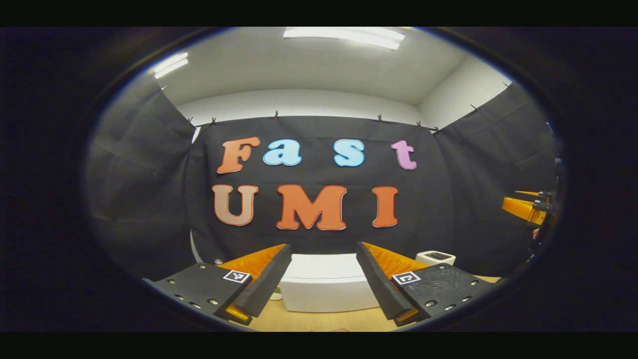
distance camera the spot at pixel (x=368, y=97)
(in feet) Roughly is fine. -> About 7 ft.
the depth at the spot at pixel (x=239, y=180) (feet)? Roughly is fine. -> 3 ft from the camera.
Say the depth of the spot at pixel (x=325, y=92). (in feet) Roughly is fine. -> Its depth is about 7 ft.
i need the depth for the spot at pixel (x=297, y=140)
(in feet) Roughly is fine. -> Somewhere near 3 ft.
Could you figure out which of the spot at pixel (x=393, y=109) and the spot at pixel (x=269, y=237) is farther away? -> The spot at pixel (x=393, y=109) is more distant.
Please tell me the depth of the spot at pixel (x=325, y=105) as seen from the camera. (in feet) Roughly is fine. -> Close to 6 ft.
